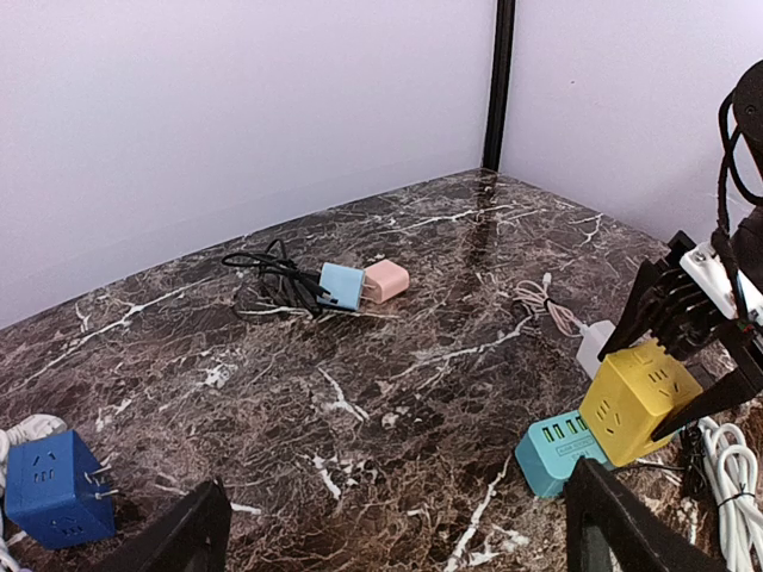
If this image loads line by line from the bottom up, which of the teal USB block @ <554, 441> or the pink charger @ <388, 279> appears on screen first?
=> the teal USB block
If the yellow cube socket @ <639, 384> stays put and the pink charger @ <388, 279> is nudged sideways toward it, is the pink charger @ <388, 279> nudged right or left?
=> right
If someone wants the gripper to back off from the teal USB block @ <554, 441>, which way, right or left, should they move it in the camera's view?
=> left
Would an arrow drawn from the gripper pointing away from the yellow cube socket @ <639, 384> aim to the right or left?
=> left
Switching sharp focus from the teal USB block @ <554, 441> to the pink charger @ <388, 279>, should the focus distance move nearer or farther?
=> farther
A time-of-flight sensor at the camera times light round trips. Which gives the longer round trip: the pink charger @ <388, 279> or the teal USB block @ <554, 441>?
=> the pink charger
